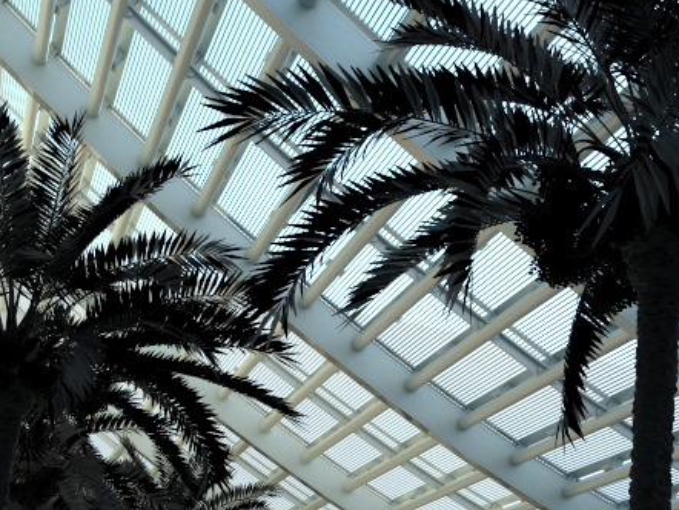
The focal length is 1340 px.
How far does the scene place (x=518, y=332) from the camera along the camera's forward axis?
16.9 m

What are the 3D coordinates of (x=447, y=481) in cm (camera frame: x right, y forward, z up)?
(181, 2240, -381)

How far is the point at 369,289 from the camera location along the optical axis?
9237mm

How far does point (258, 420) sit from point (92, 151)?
291 inches

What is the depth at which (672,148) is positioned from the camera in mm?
5807

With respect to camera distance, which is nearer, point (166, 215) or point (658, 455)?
point (658, 455)

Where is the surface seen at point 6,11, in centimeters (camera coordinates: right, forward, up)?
(-442, 1952, 319)

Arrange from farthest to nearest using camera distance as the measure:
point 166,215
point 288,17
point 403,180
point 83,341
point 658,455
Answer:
point 166,215, point 288,17, point 83,341, point 403,180, point 658,455

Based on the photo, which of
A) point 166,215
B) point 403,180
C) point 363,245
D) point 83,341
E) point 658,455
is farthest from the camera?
point 166,215

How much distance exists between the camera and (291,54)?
15335mm

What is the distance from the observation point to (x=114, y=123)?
63.7 feet

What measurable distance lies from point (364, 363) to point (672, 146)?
45.0ft

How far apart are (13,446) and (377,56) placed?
5216 millimetres

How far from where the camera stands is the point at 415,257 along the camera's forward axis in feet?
29.8

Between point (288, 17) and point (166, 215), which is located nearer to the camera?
point (288, 17)

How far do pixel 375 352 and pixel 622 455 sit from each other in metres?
3.86

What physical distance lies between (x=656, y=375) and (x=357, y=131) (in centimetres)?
242

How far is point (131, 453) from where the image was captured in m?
25.3

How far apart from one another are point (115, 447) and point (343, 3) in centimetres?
2131

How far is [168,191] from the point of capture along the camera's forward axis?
19.3m

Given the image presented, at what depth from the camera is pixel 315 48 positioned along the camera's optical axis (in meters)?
13.7

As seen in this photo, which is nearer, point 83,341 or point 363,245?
point 83,341

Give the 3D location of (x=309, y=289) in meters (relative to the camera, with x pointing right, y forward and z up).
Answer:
(-0.40, 18.79, -0.49)
